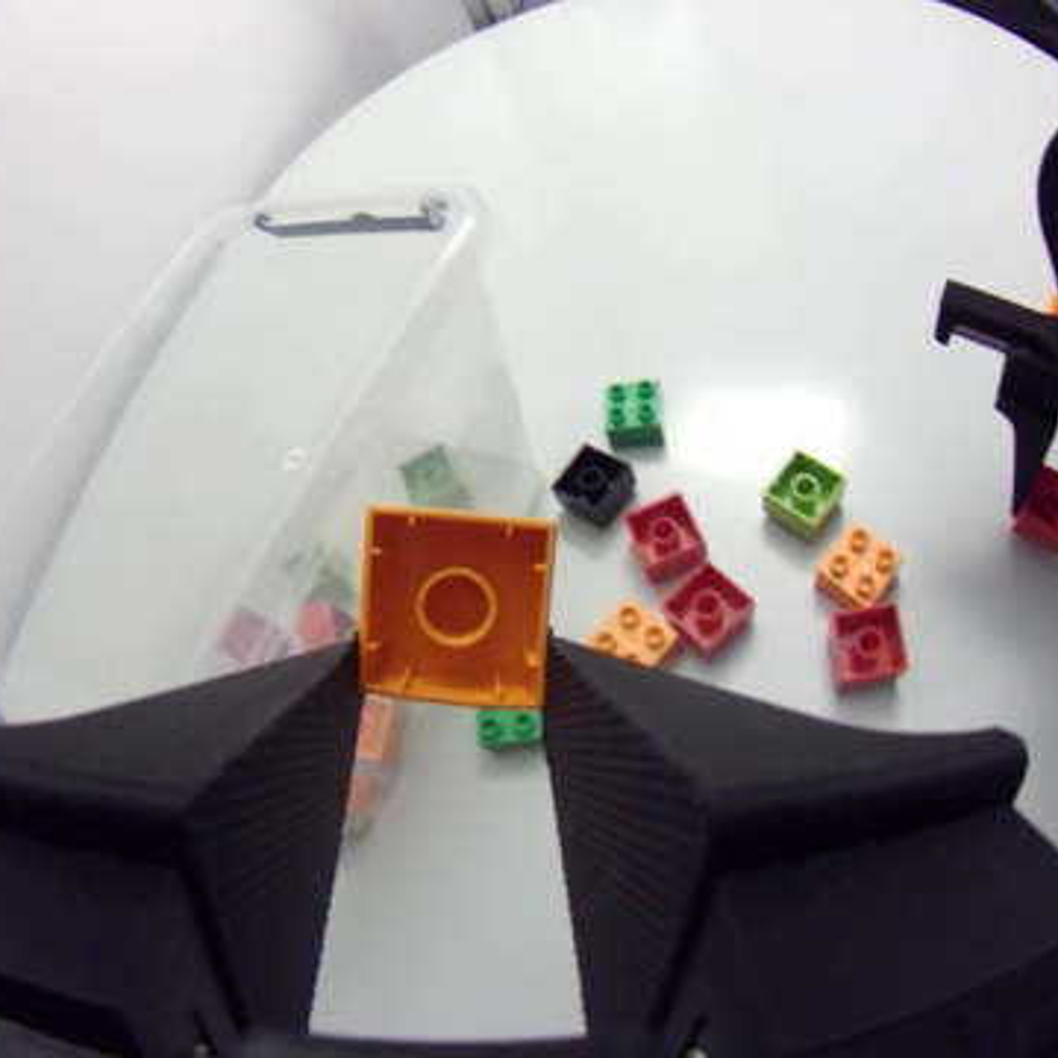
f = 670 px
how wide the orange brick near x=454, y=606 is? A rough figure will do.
approximately 3 cm

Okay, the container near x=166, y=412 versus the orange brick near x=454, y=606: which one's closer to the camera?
the orange brick

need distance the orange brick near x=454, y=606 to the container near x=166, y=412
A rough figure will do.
approximately 28 cm

